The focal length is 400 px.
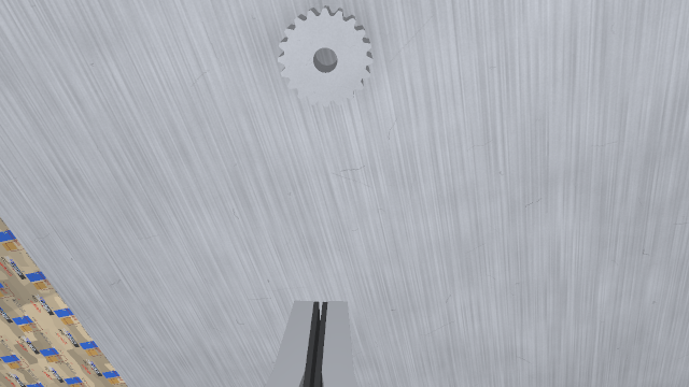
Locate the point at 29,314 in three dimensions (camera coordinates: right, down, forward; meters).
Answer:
(-1.075, 0.414, 1.377)

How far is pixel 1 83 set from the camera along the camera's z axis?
192mm

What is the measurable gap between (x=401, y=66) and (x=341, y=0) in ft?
0.127

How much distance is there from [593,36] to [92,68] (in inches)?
9.02

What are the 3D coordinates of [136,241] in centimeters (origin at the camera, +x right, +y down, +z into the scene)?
(-12.1, 2.8, 23.5)

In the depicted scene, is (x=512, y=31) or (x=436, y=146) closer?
(x=512, y=31)

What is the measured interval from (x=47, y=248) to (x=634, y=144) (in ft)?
1.077

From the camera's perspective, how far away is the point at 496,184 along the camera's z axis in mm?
215

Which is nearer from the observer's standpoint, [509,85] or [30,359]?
[509,85]

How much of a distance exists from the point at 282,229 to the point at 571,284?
179 millimetres

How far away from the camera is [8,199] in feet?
0.728

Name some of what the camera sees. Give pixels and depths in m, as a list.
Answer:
- gear (318,73): 0.172 m

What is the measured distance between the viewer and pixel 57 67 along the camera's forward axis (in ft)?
0.616

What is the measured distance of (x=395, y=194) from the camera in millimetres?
218

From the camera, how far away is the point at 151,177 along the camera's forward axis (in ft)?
0.705

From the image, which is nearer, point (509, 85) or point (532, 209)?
point (509, 85)

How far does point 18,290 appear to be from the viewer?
132.7cm

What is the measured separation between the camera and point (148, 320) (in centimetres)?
26.5
